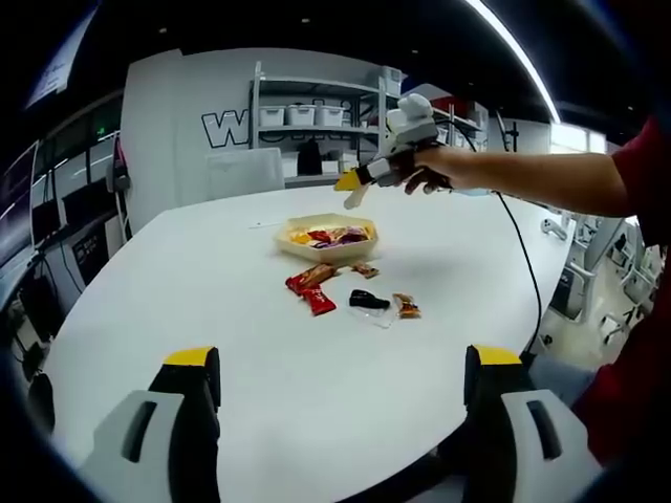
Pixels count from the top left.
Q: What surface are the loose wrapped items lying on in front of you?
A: They are lying on a large white table.
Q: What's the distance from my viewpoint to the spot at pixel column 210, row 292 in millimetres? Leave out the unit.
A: 289
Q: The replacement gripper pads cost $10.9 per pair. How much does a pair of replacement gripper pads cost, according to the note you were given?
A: A pair costs $10.9.
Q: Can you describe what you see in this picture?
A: A person's arm in a red sleeve holds a gripper device near a tray of wrapped snacks on a large white table, with more packets lying in front of it and shelves of white bins behind.
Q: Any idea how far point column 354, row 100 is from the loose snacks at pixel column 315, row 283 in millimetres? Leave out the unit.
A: 3175
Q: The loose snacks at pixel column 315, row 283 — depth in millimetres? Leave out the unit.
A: 305
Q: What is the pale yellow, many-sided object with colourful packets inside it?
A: It is a shallow tray or basket holding wrapped snacks.
